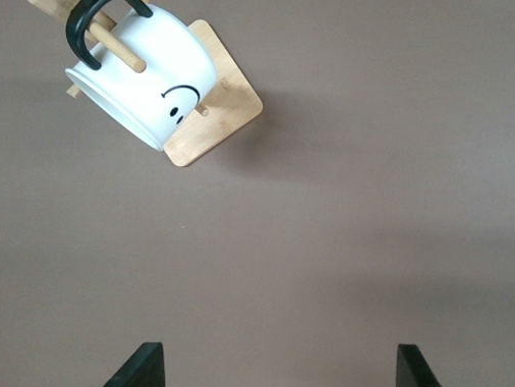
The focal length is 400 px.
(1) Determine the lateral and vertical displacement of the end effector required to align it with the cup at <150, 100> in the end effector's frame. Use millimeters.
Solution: 111 millimeters left; 140 millimeters up
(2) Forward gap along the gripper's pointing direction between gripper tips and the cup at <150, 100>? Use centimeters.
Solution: around 15.5 centimeters
